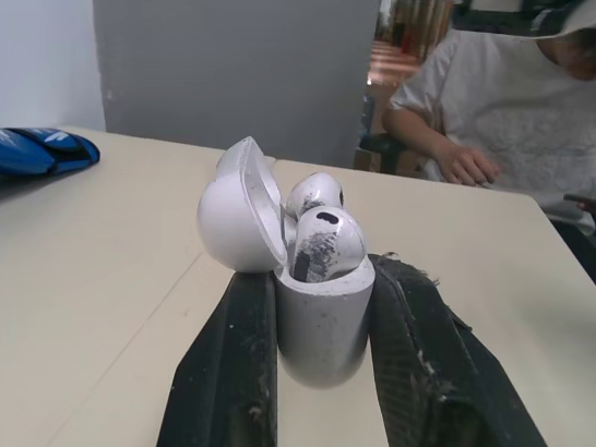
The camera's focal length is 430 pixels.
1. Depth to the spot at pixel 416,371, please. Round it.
6 cm
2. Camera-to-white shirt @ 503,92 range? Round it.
92 cm
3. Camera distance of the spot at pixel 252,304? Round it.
7 cm
